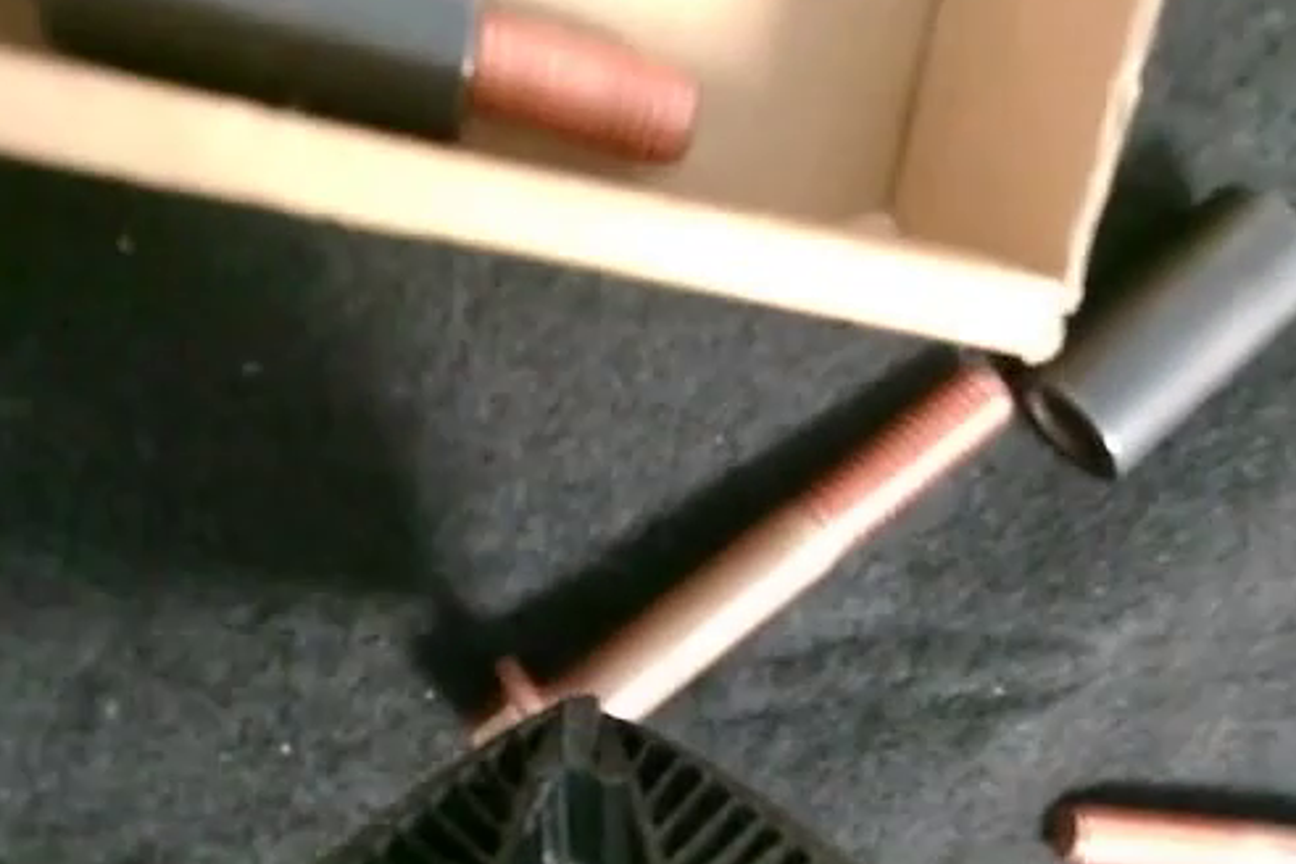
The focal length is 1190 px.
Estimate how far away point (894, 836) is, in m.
0.149
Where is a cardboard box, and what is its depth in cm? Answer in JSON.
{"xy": [991, 198], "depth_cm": 11.6}
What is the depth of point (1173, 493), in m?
0.143
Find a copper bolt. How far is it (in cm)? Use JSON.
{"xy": [767, 554], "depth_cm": 12.9}
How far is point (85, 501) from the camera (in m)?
0.119
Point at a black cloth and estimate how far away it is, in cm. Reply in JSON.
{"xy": [204, 488], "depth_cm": 12.1}
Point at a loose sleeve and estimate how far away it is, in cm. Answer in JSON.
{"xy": [1181, 317], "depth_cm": 13.0}
